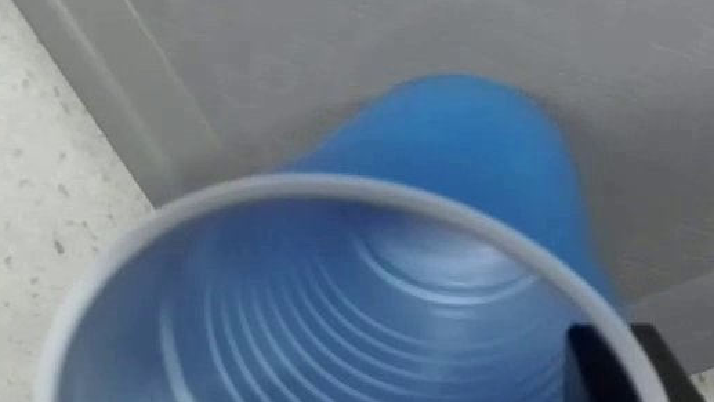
* **the spot at pixel (627, 61) depth from viewpoint (cm):** 25.6
* **camera range to the spot at pixel (24, 263) (cm):** 32.1
* **farther one between the spot at pixel (663, 395) and the spot at pixel (323, 87):** spot at pixel (323, 87)
